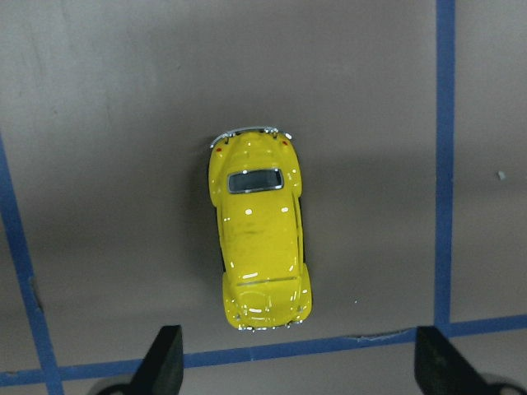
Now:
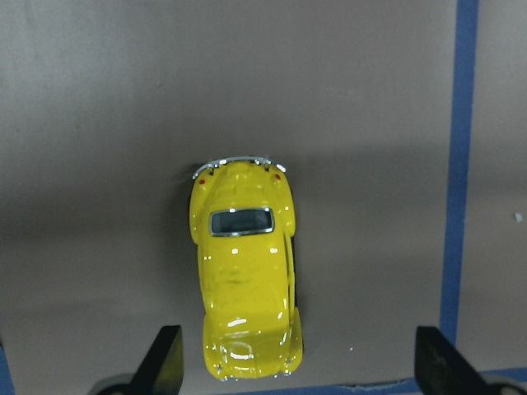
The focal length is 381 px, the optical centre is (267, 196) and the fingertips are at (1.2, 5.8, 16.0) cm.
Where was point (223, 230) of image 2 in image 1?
[239, 189]
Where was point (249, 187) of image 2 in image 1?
[260, 152]
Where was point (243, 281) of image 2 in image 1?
[258, 232]
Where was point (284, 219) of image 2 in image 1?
[292, 181]
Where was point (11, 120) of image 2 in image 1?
[50, 103]
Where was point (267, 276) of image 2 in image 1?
[279, 227]
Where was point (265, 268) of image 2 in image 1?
[277, 220]
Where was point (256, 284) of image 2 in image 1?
[269, 234]
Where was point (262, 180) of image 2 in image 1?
[271, 146]
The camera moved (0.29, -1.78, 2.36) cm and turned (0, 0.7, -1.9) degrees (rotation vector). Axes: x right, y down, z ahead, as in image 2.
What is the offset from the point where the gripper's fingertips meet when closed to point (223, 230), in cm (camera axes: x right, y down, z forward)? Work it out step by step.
In image 1: (239, 189)
Lens distortion: small
Without the rotation = (239, 189) rotated by (0, -0.7, 1.9) degrees = (235, 188)
Shift in y = 188 - 230 = -42 px
Pixels from centre = 188 - 196 = -8 px
Depth = (focal length · move down - pixels from centre · move ahead) / shift = (381 · (-1.78) - (-8) · 2.36) / (-42) = (-678.18 - (-18.88)) / (-42) = -659.3 / (-42) = 15.7 cm
Right of the camera = (x - centre x) · depth / focal length = (223 - 267) · 15.7 / 381 = -1.8 cm
Down from the camera = (y - centre y) · depth / focal length = (230 - 196) · 15.7 / 381 = 1.4 cm
From the fingertips = (right, down, depth) - fingertips = (-1.8, 1.4, 15.7) - (1.2, 5.8, 16.0) = (-3.0, -4.4, -0.3) cm
Between the fingers? no
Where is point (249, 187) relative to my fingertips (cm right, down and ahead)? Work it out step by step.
In image 1: (260, 152)
Lens distortion: small
Without the rotation = (260, 152) rotated by (0, -0.7, 1.9) degrees = (257, 152)
Shift in y = 152 - 187 = -35 px
Pixels from centre = 152 - 196 = -44 px
Depth = (focal length · move down - pixels from centre · move ahead) / shift = (381 · (-1.78) - (-44) · 2.36) / (-35) = (-678.18 - (-103.84)) / (-35) = -574.34 / (-35) = 16.4 cm
Right of the camera = (x - centre x) · depth / focal length = (249 - 267) · 16.4 / 381 = -0.8 cm
Down from the camera = (y - centre y) · depth / focal length = (187 - 196) · 16.4 / 381 = -0.4 cm
From the fingertips = (right, down, depth) - fingertips = (-0.8, -0.4, 16.4) - (1.2, 5.8, 16.0) = (-2.0, -6.2, 0.4) cm
Between the fingers? no
